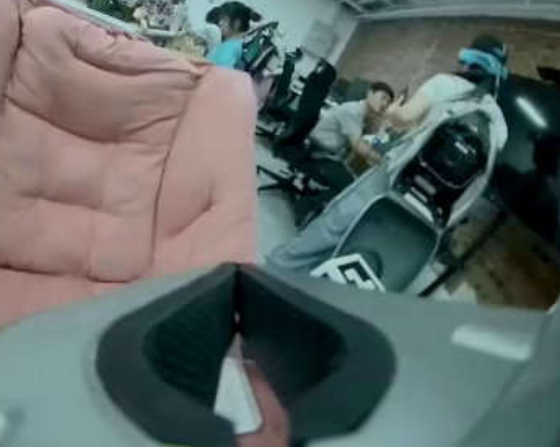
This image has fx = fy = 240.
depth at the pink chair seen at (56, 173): 1.1 feet
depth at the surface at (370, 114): 5.1 feet
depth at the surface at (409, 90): 8.3 feet
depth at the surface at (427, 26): 7.9 feet
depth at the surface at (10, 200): 0.9 feet
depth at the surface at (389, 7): 9.5 feet
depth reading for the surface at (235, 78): 1.5 feet
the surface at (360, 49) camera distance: 11.4 feet
